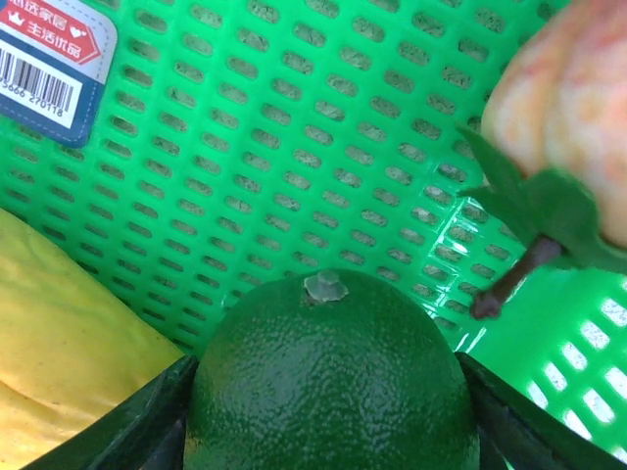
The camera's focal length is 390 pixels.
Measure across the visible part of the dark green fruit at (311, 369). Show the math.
Actual size: about 5.4 cm
Endpoints: (198, 369), (460, 369)
Size in the image = 460 - 198 = 262 px
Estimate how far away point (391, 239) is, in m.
0.125
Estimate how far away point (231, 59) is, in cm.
10.7
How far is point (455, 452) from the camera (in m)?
0.068
